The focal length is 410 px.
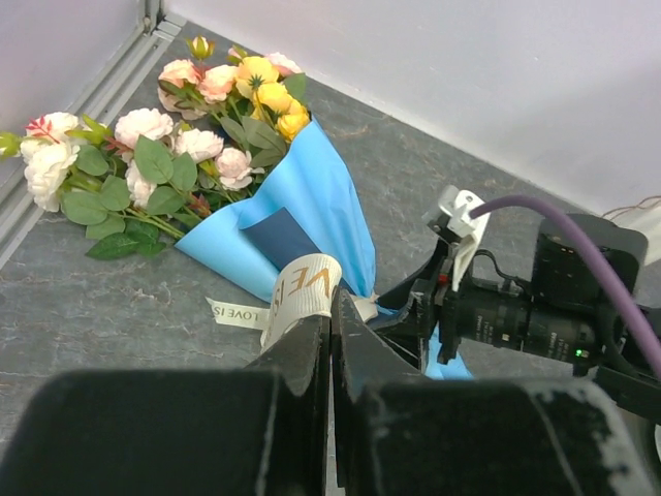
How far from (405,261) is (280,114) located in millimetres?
269

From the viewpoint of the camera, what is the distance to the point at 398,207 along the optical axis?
64.3cm

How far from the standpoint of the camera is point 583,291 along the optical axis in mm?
288

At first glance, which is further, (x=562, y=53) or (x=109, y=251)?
(x=562, y=53)

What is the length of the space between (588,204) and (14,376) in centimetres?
101.1

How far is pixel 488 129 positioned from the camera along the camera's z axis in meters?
0.779

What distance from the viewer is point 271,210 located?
45.0 centimetres

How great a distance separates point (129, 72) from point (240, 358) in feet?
1.481

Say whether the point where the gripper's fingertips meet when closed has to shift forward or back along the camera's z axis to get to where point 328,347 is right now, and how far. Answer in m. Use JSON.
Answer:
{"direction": "back", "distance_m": 0.048}

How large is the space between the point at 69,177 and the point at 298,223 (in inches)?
9.60

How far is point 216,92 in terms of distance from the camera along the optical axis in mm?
527

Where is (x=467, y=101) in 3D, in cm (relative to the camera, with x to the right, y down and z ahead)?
(24.1, -27.2, 73.8)

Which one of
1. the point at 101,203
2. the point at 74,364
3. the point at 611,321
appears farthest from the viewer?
the point at 101,203

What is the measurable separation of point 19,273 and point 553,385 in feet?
1.603

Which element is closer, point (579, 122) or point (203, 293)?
point (203, 293)

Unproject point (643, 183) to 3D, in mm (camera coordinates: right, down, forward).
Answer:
(636, -137, 826)

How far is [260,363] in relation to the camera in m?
0.085

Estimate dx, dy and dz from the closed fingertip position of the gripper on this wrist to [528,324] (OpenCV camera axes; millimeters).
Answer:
(154, 41, 169)

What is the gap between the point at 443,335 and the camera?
35.0 cm

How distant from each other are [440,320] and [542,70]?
1.810 feet

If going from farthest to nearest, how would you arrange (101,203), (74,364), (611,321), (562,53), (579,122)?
(579,122) → (562,53) → (101,203) → (74,364) → (611,321)

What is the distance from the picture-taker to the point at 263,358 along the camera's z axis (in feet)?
0.287

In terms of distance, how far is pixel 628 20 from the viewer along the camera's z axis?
0.594 metres

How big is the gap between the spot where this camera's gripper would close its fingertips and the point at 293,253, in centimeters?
29.1

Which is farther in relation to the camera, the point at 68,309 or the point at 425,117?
the point at 425,117

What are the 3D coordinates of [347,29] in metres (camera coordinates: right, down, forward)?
(0.019, -0.365, 0.664)

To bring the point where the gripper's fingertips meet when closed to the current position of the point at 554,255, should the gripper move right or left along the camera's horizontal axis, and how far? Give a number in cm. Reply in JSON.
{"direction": "right", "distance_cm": 15.6}
